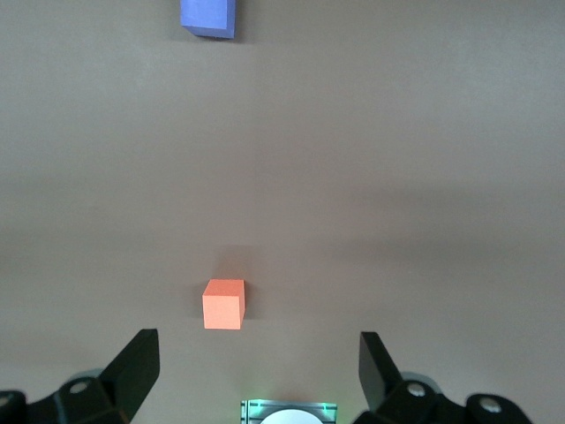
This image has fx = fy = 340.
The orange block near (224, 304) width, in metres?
around 0.070 metres

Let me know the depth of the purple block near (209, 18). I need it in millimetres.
around 436 millimetres

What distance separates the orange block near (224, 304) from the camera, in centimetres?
around 56.2 centimetres

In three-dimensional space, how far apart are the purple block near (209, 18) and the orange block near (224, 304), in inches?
around 16.5 inches

